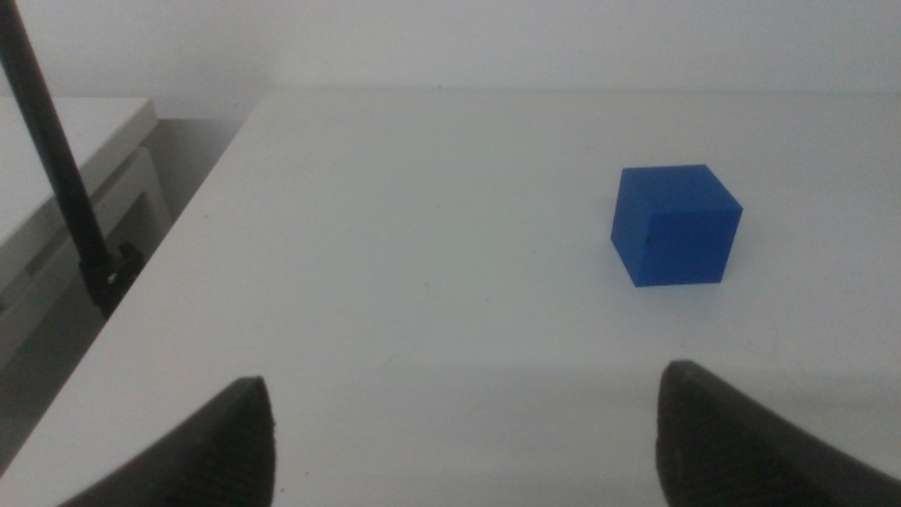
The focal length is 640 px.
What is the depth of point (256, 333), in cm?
33.9
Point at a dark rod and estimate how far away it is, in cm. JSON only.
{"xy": [17, 54], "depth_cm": 38.6}
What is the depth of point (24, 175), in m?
0.480
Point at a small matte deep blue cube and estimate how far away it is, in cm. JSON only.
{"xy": [677, 216], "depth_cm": 33.7}
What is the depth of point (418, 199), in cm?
45.1
